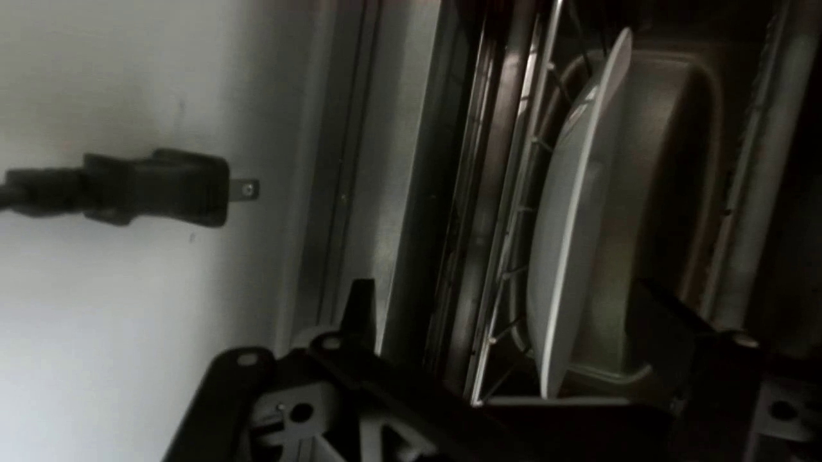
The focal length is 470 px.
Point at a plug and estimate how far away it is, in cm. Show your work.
Location: (160, 187)
Opposite edges: (114, 224), (116, 158)
Span in the image = √((116 - 114)² + (224 - 158)²) = 66 px
Actual span ≈ 1.4 cm
Distance = focal length × actual span / span in the image = 470 × 1.4 / 66 = 10.0 cm
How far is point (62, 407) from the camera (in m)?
0.120
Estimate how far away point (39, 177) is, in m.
0.091
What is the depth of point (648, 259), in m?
0.311
